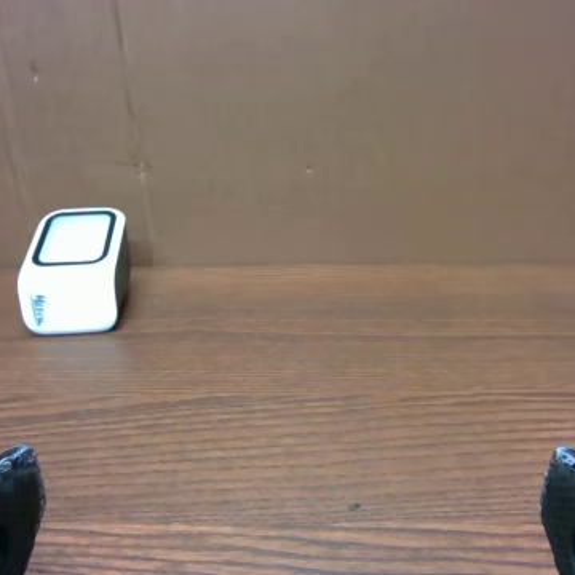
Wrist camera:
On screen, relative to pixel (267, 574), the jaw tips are higher.
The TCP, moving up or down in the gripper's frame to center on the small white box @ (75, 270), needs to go 12 centimetres down.
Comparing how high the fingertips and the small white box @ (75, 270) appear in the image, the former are lower.
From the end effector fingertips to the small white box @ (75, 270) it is 44 centimetres.
